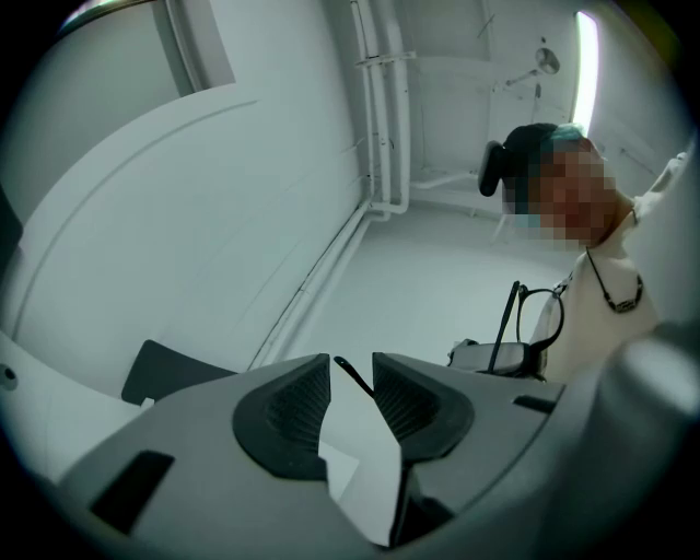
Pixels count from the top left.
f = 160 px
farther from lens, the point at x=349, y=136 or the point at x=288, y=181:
the point at x=349, y=136
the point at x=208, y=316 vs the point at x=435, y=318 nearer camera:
the point at x=208, y=316
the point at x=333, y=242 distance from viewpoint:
1362 mm
